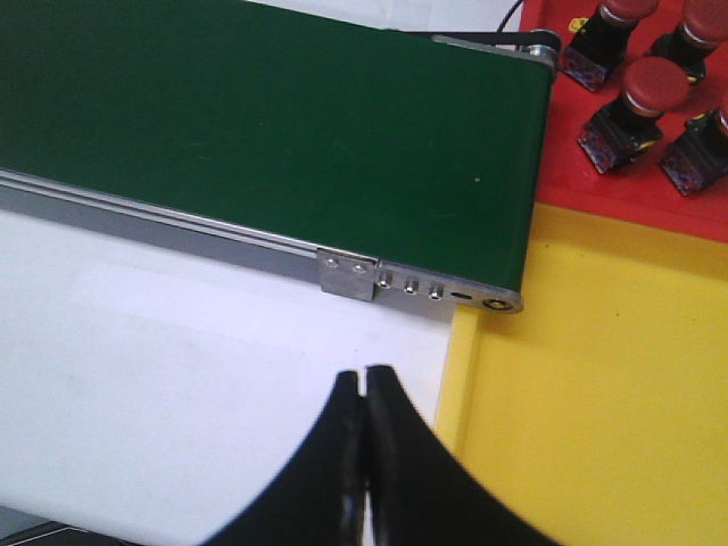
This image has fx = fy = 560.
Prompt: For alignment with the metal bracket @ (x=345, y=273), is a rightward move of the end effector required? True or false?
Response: false

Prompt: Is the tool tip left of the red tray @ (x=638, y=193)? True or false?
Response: true

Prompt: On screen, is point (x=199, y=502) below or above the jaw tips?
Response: below

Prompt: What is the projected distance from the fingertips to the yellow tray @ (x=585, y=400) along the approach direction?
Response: 19 cm

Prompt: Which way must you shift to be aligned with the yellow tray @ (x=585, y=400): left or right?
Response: right

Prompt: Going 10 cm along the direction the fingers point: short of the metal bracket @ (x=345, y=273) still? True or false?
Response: true

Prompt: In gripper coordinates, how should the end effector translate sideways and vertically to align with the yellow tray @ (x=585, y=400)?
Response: 13 cm to the right, then 13 cm down

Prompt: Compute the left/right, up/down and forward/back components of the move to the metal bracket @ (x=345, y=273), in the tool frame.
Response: 1 cm to the left, then 5 cm down, then 20 cm forward

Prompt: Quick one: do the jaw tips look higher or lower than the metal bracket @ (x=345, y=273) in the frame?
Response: lower

